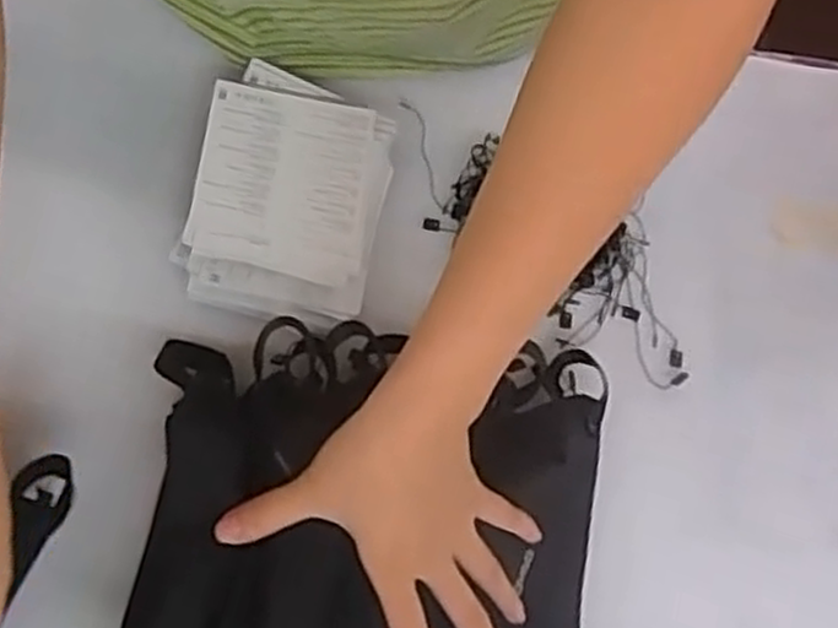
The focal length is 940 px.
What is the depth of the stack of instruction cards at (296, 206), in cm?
57.2
